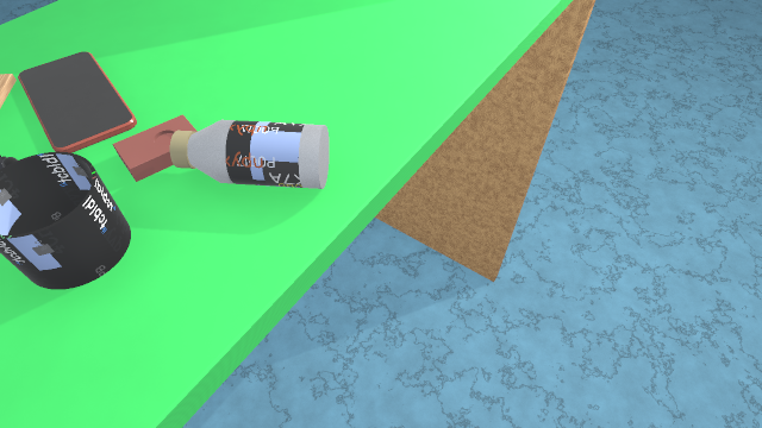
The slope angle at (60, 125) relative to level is 0 deg.
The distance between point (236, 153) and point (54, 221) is 5.9 in.
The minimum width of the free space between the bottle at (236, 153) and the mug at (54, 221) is 2.0 in.
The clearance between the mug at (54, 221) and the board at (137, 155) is 1.3 in.
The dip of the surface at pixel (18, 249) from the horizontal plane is 89 deg.
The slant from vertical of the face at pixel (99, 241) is 1 deg.
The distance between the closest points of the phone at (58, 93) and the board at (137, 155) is 1.1 in.
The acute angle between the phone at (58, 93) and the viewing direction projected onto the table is 38 deg.
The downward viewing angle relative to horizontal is 50 deg.
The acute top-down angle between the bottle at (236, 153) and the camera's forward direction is 86 deg.
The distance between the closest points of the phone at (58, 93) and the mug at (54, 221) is 2.1 in.
